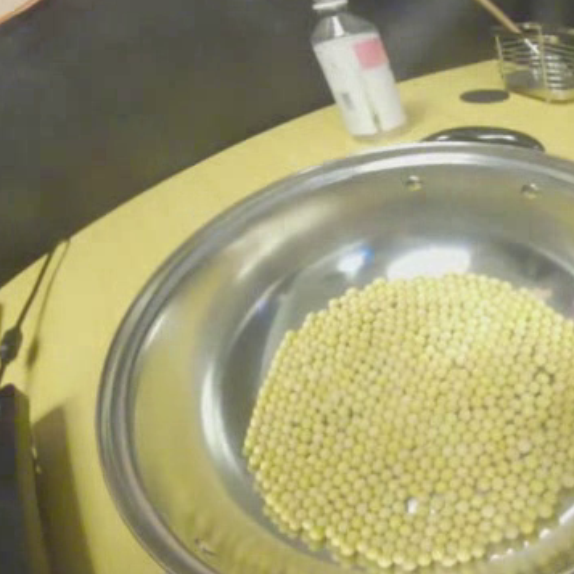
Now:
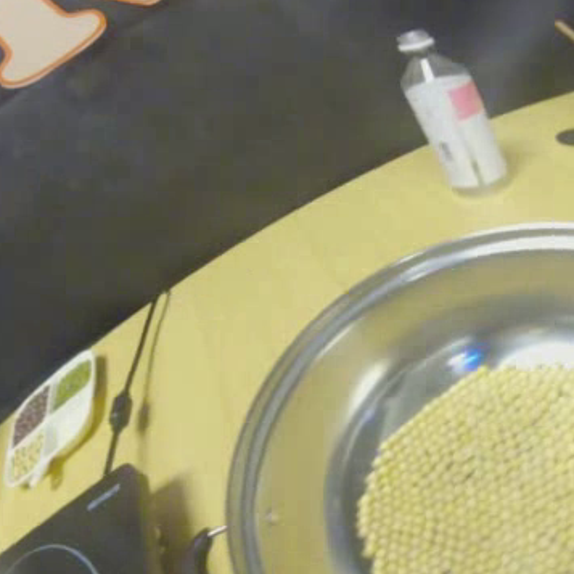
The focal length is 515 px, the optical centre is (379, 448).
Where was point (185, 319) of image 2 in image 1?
[81, 263]
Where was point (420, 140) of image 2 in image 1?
[326, 95]
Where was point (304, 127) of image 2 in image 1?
[216, 83]
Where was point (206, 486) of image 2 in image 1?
[85, 404]
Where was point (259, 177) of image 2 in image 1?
[167, 129]
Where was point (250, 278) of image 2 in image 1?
[146, 223]
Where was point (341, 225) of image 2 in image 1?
[240, 173]
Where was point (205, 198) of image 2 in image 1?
[112, 148]
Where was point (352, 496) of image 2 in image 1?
[234, 404]
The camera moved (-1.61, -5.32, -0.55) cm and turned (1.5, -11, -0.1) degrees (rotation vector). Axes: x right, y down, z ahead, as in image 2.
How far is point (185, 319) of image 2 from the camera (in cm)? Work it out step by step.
Match in image 1: (81, 263)
Lens distortion: too large to triangulate
Depth by eye ~ 51.5 cm
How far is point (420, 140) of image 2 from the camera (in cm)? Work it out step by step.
Match in image 1: (326, 95)
Lens distortion: too large to triangulate
Depth by eye ~ 52.0 cm
